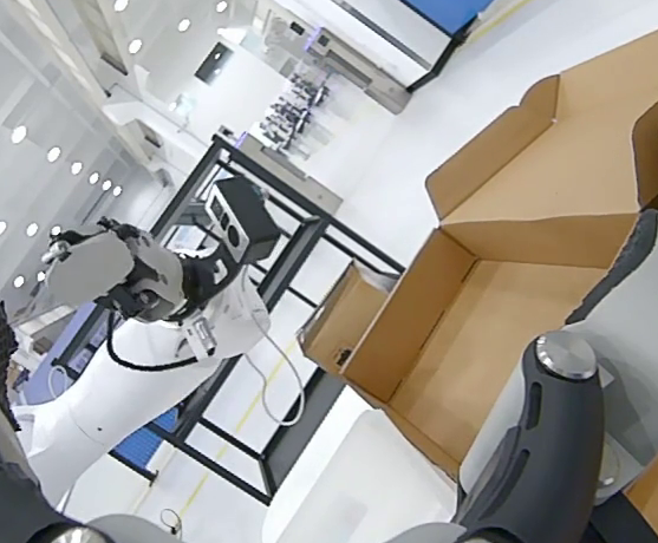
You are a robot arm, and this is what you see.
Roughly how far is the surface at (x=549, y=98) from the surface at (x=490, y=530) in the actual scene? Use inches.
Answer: 28.6 inches
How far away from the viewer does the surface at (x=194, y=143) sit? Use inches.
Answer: Its depth is about 189.9 inches.
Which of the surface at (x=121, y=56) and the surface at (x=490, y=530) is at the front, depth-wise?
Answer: the surface at (x=490, y=530)
